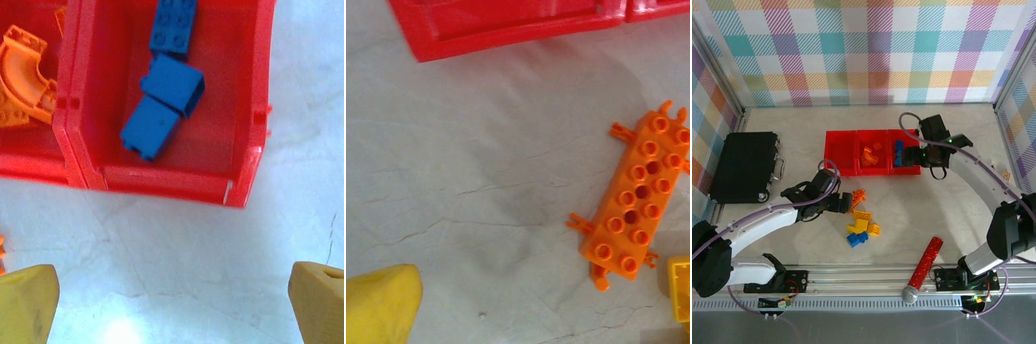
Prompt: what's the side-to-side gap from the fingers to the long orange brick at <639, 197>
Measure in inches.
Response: 1.9 inches right, approximately.

